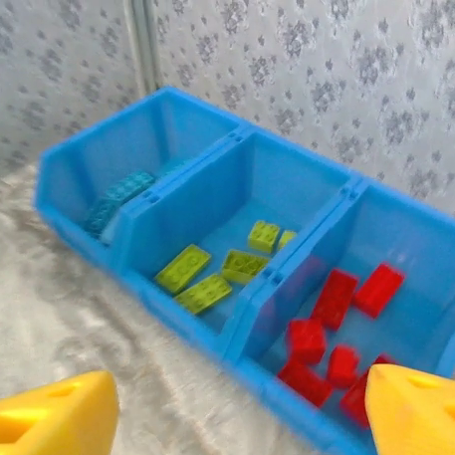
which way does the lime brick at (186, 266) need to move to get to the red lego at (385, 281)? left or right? Right
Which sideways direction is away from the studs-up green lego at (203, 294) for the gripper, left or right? Right
